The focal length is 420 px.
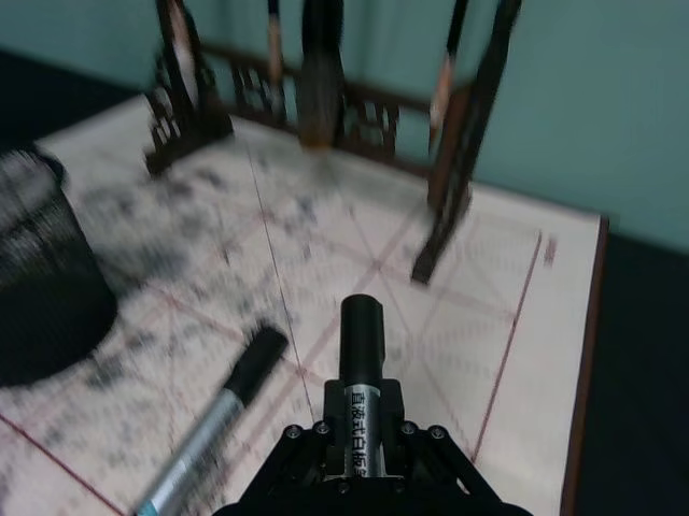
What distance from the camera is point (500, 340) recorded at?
0.216 m

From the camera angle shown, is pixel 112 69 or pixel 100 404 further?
pixel 112 69

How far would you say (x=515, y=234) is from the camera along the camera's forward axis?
268 mm

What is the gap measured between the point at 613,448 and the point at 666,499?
0.023 metres

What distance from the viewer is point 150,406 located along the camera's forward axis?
188 millimetres

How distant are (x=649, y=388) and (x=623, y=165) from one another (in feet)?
0.663

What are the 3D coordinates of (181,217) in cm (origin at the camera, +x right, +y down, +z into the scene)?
(-10.4, -2.7, 26.8)

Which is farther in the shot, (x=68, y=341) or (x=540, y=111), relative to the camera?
(x=540, y=111)

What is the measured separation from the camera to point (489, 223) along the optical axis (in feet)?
0.905

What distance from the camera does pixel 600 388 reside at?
19.9cm

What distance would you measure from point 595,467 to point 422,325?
96mm

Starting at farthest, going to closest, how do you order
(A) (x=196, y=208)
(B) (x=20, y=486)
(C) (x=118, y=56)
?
1. (C) (x=118, y=56)
2. (A) (x=196, y=208)
3. (B) (x=20, y=486)

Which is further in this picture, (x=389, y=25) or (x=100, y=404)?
(x=389, y=25)

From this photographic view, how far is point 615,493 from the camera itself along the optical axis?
16.9 centimetres

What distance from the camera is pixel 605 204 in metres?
0.350

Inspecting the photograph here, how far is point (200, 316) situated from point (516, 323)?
166 millimetres

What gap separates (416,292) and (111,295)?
0.537ft

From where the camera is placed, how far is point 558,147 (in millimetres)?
347

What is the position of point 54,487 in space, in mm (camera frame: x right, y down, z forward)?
(-115, 90, 165)

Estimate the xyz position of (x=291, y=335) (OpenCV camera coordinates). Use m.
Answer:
(-0.028, 0.039, 0.216)

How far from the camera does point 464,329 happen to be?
0.220 m

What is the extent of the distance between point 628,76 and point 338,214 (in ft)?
0.760

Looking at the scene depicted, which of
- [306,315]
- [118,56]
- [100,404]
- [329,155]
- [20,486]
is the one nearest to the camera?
[20,486]
